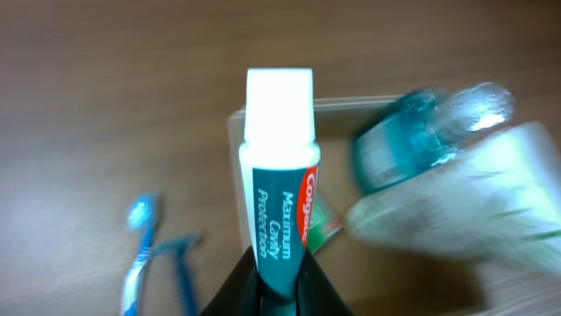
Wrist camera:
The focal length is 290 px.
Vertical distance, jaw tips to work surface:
21.0 cm
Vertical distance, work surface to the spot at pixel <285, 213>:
24.3 cm
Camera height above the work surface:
31.0 cm
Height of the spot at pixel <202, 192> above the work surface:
0.0 cm
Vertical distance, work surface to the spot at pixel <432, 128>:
11.4 cm
